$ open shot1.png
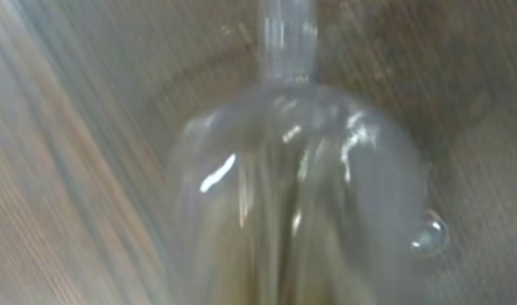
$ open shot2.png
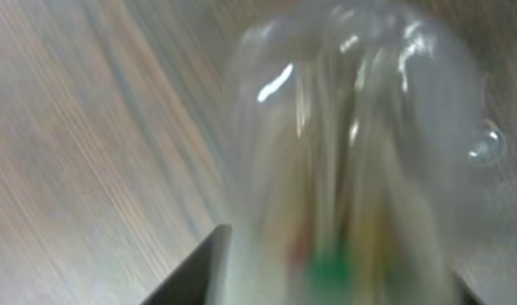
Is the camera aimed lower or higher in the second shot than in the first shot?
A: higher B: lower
B

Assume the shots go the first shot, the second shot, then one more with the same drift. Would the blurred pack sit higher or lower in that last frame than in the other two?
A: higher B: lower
A

